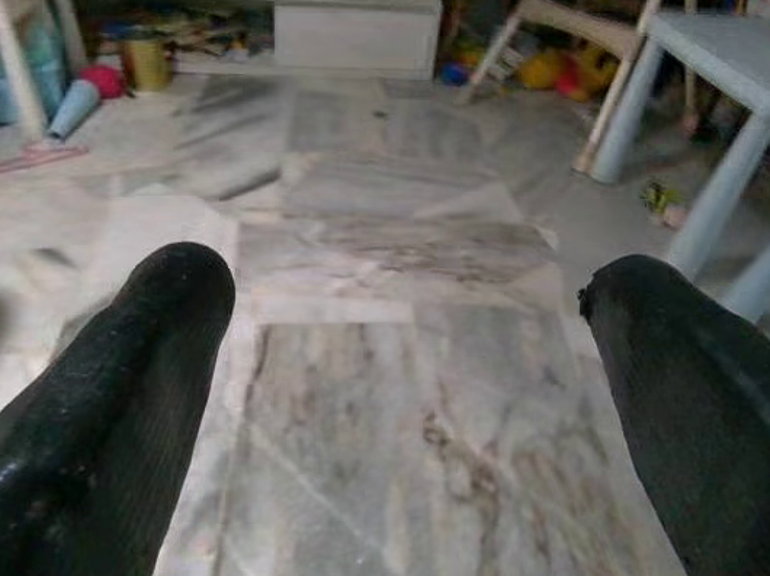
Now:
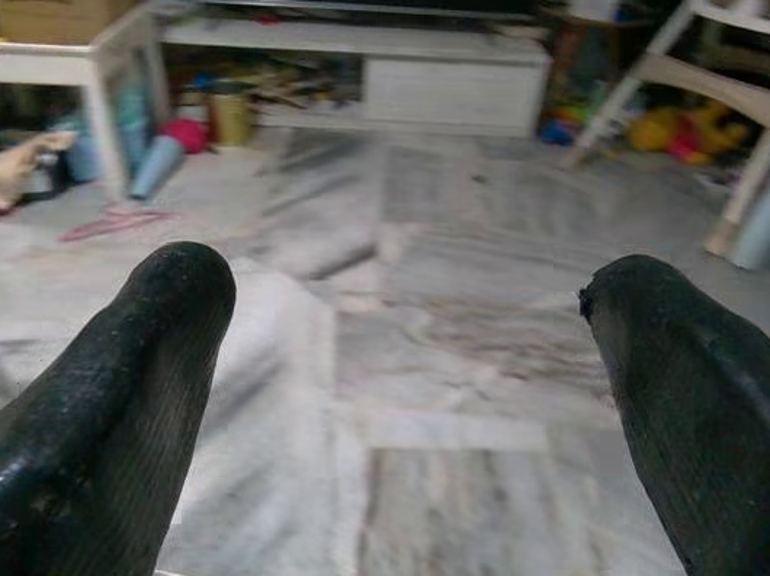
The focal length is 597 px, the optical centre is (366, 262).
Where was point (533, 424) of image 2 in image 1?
[403, 303]
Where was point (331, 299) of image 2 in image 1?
[235, 215]
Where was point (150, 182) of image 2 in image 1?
[68, 122]
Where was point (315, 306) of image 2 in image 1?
[220, 221]
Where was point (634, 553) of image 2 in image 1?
[473, 389]
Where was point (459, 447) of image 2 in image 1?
[338, 322]
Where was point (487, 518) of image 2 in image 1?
[355, 371]
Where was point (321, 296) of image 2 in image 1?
[226, 213]
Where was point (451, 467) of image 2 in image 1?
[329, 336]
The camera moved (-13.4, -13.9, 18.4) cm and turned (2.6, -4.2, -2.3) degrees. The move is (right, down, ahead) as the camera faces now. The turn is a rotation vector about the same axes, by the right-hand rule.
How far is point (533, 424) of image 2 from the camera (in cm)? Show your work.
In image 1: (403, 303)
Lens distortion: small
Corrected for the turn = (403, 303) rotated by (-2.6, 4.2, 2.3) degrees = (445, 333)
Parallax in y = 333 − 424 = -91 px
Pixels from centre = 333 − 262 = 71 px
Depth = (focal length × move down − pixels from centre × move ahead) ÷ parallax = (597 × (-13.9) − 71 × 18.4) ÷ (-91) = (-8298.3 − 1306.4) ÷ (-91) = -9604.7 ÷ (-91) = 105.5 cm
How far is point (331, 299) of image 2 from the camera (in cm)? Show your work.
In image 1: (235, 215)
Lens distortion: small
Corrected for the turn = (235, 215) rotated by (-2.6, 4.2, 2.3) degrees = (282, 238)
Parallax in y = 238 − 299 = -61 px
Pixels from centre = 238 − 262 = -24 px
Depth = (focal length × move down − pixels from centre × move ahead) ÷ parallax = (597 × (-13.9) − (-24) × 18.4) ÷ (-61) = (-8298.3 − (-441.6)) ÷ (-61) = -7856.7 ÷ (-61) = 128.8 cm
